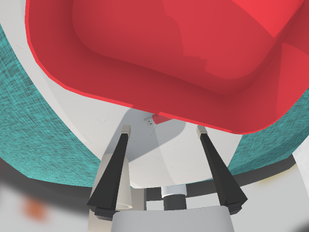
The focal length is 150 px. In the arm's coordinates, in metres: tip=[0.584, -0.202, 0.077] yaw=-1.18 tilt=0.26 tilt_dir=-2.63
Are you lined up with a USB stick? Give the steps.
USB stick: at (155, 119)
Spot straight below the gripper: (163, 121)
Error right in the picture ≈ -0.009 m
Error up in the picture ≈ 0.003 m
Picture right, in the arm's axes = (cos(yaw), sin(yaw)) = (cos(-1.18), sin(-1.18)) = (0.381, -0.925)
Picture up, in the arm's axes = (-sin(yaw), cos(yaw)) = (0.925, 0.381)
Move = error right × picture right + error up × picture up = -0.009 × (0.381, -0.925) + 0.003 × (0.925, 0.381) = (-0.001, 0.009) m
New position = tip + move = (0.584, -0.202) + (-0.001, 0.009) = (0.583, -0.193) m
Distance to move = √((-0.001)² + 0.009²) = 0.009 m
Lined up (within 0.02 m)? 0.009 < 0.02, so yes
